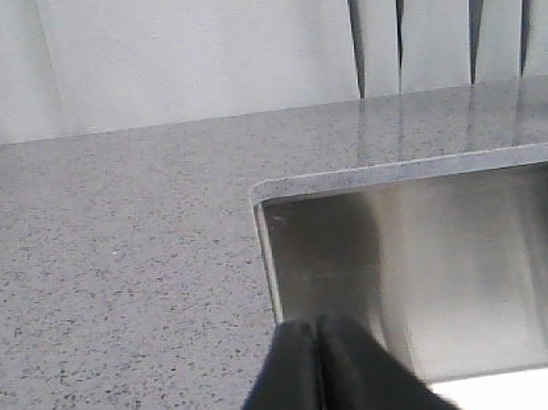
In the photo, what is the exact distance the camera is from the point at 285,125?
568 mm

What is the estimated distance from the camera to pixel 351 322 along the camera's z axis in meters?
0.11

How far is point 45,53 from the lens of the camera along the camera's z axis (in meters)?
0.56

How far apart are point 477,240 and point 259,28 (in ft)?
0.85

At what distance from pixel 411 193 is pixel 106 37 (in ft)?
0.96

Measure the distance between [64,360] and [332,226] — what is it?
222 mm

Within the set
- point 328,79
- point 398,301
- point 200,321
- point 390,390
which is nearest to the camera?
point 390,390

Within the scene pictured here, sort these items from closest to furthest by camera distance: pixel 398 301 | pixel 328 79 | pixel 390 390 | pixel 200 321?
pixel 390 390, pixel 200 321, pixel 398 301, pixel 328 79

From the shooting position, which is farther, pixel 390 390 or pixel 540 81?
pixel 540 81

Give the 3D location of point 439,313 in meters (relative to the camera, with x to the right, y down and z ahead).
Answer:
(0.133, 0.087, 0.528)

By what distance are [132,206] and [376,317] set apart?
0.689ft

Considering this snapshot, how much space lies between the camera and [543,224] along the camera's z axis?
510 mm

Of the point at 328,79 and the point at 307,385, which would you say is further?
the point at 328,79

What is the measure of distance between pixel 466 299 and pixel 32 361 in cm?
35.6

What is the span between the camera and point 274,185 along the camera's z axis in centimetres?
45.1

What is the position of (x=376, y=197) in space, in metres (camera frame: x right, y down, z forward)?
(0.074, -0.005, 0.467)

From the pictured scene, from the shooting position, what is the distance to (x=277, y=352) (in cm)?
10.1

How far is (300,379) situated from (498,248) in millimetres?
458

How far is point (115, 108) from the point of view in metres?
0.58

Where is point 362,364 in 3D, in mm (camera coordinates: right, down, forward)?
(12, 22, 89)

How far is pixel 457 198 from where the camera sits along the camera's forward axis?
0.49 metres

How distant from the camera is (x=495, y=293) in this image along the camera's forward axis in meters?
0.53

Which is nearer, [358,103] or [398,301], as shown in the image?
[398,301]
